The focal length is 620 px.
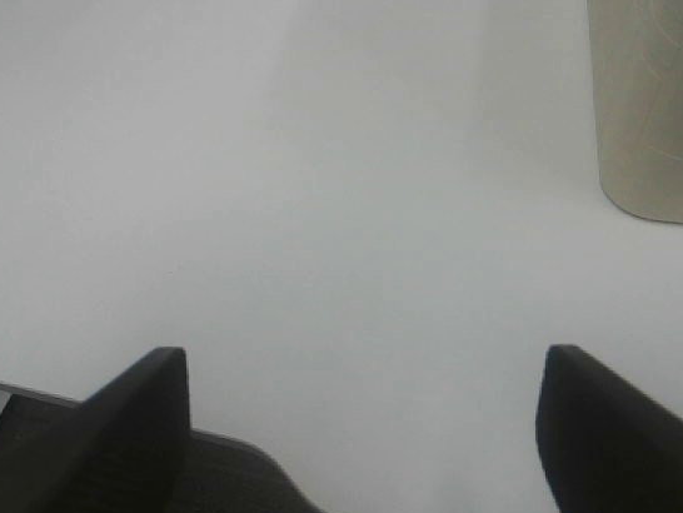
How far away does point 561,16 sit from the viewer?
515mm

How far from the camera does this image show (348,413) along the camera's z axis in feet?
1.113

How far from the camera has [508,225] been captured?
40.3cm

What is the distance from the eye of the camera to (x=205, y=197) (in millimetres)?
421

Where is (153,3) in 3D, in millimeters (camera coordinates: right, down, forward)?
(-161, -217, 536)

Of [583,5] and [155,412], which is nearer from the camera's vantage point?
[155,412]

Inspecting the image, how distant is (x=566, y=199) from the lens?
1.353 feet

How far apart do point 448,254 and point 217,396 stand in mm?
161

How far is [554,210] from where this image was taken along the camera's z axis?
1.338ft

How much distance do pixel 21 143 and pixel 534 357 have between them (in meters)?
0.373

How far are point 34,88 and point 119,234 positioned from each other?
16.3 cm

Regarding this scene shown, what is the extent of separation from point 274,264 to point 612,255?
0.691 feet

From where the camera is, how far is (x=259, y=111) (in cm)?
46.3

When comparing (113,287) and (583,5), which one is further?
(583,5)

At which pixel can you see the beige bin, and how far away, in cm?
(676, 89), 31.6 cm

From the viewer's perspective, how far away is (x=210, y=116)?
46.1cm

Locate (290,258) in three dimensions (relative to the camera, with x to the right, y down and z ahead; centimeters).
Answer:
(-3.2, 0.1, 39.3)

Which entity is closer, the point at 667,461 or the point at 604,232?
the point at 667,461
